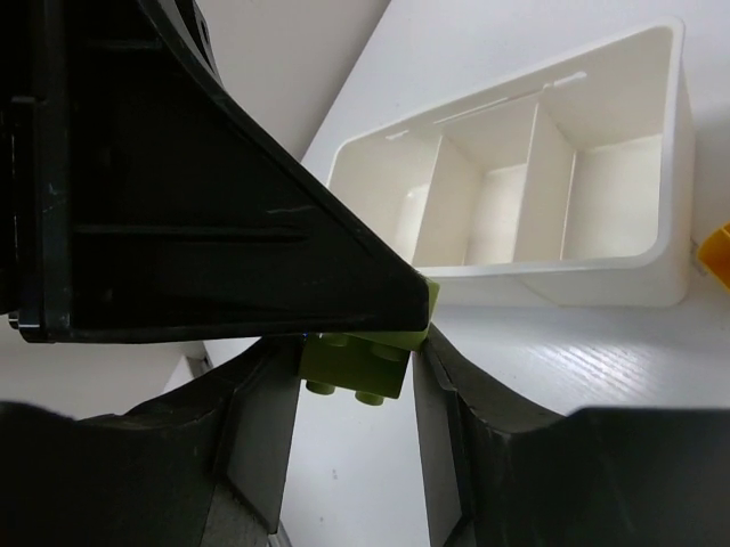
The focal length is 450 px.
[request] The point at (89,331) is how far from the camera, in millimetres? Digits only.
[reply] 87
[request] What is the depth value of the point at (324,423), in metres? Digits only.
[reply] 0.448
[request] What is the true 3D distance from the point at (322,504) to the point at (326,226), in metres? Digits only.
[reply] 0.384
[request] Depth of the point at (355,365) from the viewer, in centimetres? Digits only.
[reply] 12.5
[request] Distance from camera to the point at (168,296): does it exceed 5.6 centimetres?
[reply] yes
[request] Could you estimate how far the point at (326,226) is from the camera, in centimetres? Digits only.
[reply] 10.5
